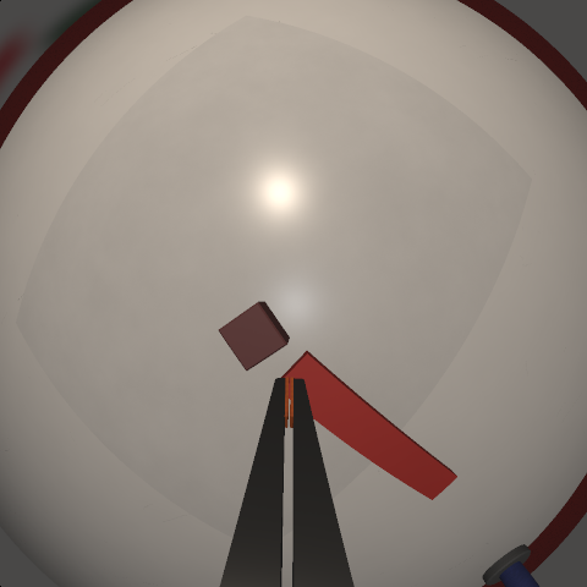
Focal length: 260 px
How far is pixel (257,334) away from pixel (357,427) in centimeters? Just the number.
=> 9.0
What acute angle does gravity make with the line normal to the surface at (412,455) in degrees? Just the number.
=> 0
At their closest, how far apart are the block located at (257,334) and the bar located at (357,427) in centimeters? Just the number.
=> 1.4
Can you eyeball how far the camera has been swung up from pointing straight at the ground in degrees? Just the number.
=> 2
